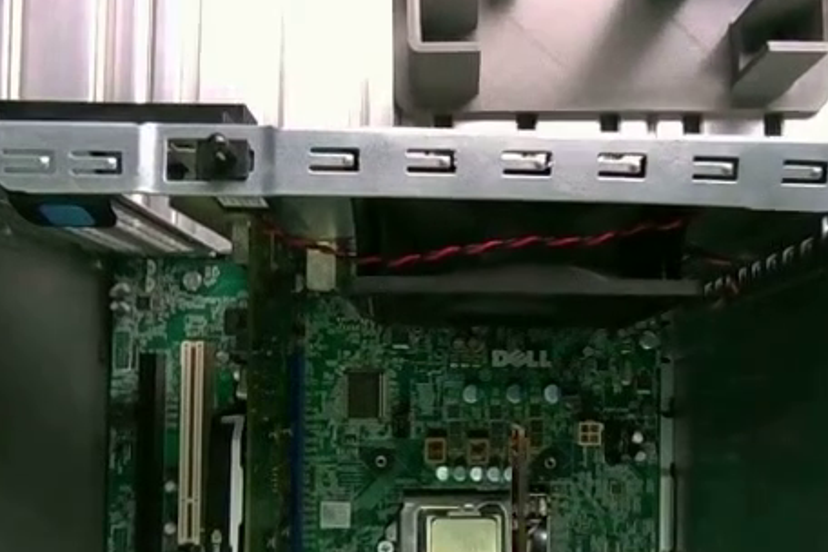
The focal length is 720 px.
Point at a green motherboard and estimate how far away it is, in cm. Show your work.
Pixel: (347, 436)
Endpoints: (108, 519), (656, 519)
Apparent span = 656 - 108 = 548 px
Real span ~ 24.2 cm
Depth = focal length * real span / apparent span = 720 * 24.2 / 548 = 31.8 cm
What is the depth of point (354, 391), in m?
0.318
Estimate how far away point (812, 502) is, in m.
0.201
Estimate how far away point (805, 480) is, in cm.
20.7
